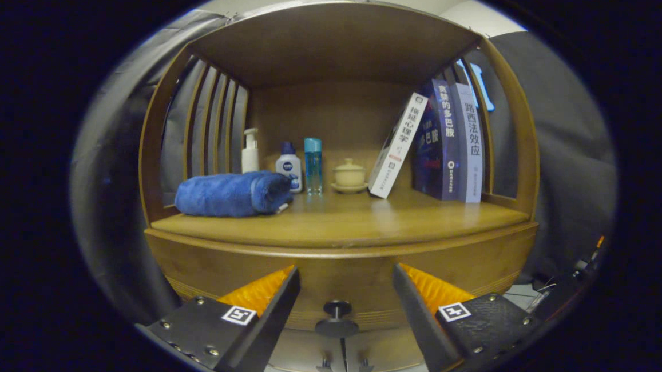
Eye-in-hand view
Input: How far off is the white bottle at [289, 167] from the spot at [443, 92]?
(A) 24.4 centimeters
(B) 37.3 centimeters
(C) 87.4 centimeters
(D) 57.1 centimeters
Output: B
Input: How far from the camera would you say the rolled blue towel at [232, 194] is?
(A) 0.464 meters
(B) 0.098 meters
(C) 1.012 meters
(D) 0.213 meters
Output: D
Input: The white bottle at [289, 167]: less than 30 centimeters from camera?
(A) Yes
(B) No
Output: B
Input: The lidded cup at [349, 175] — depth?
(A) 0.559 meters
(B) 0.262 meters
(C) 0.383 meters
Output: C
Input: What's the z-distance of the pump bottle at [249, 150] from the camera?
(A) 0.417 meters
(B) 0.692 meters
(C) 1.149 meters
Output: A
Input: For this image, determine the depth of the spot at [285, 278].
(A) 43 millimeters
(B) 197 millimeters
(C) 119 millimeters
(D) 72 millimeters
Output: C
